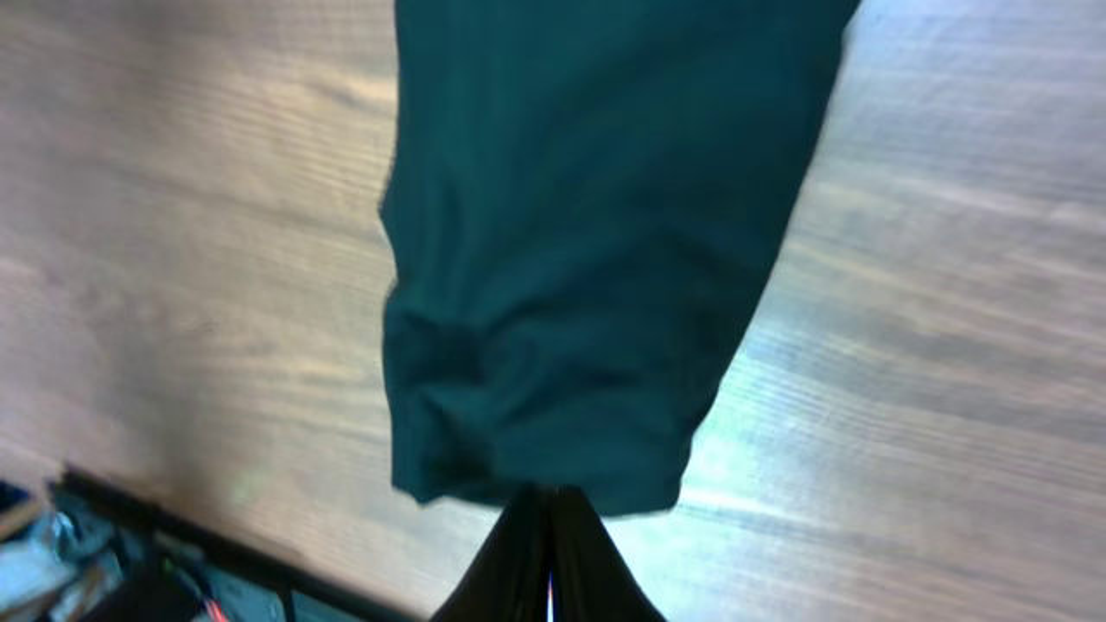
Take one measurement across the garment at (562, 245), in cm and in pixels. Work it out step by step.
Actual size ≈ 17.7 cm
Edges: (387, 234), (772, 260)
Apparent size = √((772 − 387)² + (260 − 234)²) = 386 px
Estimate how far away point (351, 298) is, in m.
0.304
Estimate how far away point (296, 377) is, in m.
0.345
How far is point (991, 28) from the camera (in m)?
0.175
